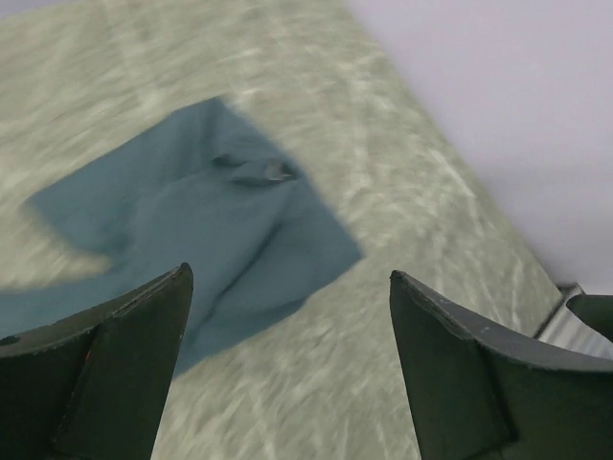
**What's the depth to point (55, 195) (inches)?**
14.9 in

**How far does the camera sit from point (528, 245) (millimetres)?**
596 mm

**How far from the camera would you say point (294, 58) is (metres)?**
0.539 m

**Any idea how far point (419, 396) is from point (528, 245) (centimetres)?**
58.4 cm

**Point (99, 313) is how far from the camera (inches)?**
3.7 in

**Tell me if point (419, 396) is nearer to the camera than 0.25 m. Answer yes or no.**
yes

